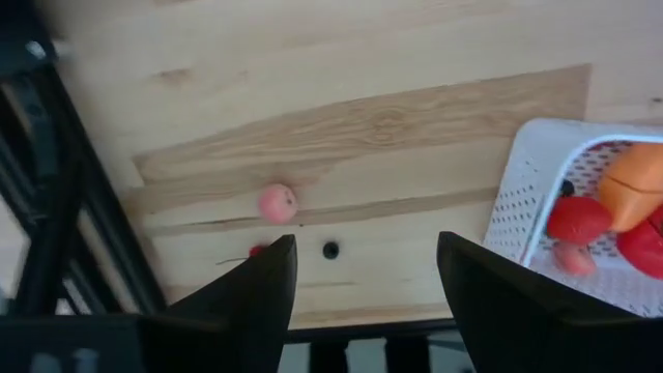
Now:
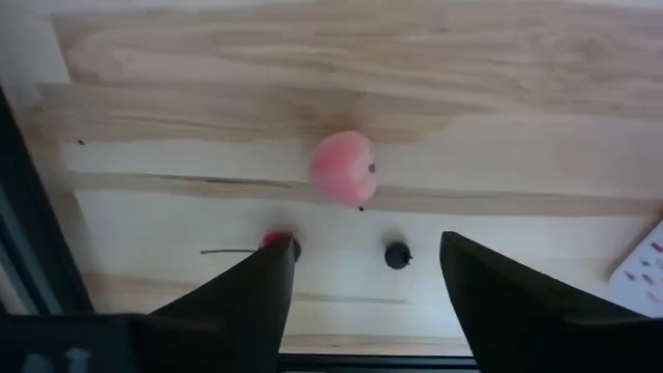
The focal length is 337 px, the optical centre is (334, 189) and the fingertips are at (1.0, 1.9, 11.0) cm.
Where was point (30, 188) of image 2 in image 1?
[131, 240]
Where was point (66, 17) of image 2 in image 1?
[138, 155]
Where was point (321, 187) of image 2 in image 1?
[262, 215]
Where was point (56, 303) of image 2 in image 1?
[151, 305]
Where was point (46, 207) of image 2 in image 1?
[138, 249]
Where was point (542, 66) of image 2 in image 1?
[371, 129]
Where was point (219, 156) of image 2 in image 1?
[217, 208]
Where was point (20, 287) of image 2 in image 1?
[134, 299]
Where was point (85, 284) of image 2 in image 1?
[164, 293]
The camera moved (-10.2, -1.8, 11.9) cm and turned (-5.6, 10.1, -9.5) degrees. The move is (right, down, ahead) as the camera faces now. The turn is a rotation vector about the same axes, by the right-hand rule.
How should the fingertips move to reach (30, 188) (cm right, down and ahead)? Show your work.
Match in image 1: (131, 240)
Lens distortion: small
Corrected for the turn = (131, 240) rotated by (5.6, -10.1, 9.5) degrees = (37, 168)
Shift in y = 168 - 188 = -20 px
Pixels from centre = 168 - 189 = -21 px
Depth = (focal length · move down - pixels from centre · move ahead) / shift = (337 · (-1.8) - (-21) · 11.9) / (-20) = (-606.6 - (-249.9)) / (-20) = -356.7 / (-20) = 17.8 cm
Right of the camera ≈ -16.3 cm
Down from the camera ≈ -0.1 cm
From the fingertips = (right, down, depth) - fingertips = (-16.3, -0.1, 17.8) - (1.0, 1.9, 11.0) = (-17.3, -2.0, 6.8) cm
Would closing now pinch that exact spot? no
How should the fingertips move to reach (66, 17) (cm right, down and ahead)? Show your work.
Match in image 1: (138, 155)
Lens distortion: small
Corrected for the turn = (138, 155) rotated by (5.6, -10.1, 9.5) degrees = (56, 72)
Shift in y = 72 - 17 = 55 px
Pixels from centre = 72 - 189 = -117 px
Depth = (focal length · move down - pixels from centre · move ahead) / shift = (337 · (-1.8) - (-117) · 11.9) / 55 = (-606.6 - (-1392.3)) / 55 = 785.7 / 55 = 14.3 cm
Right of the camera ≈ -11.6 cm
Down from the camera ≈ -7.5 cm
From the fingertips = (right, down, depth) - fingertips = (-11.6, -7.5, 14.3) - (1.0, 1.9, 11.0) = (-12.6, -9.4, 3.3) cm
Would closing now pinch that exact spot? no
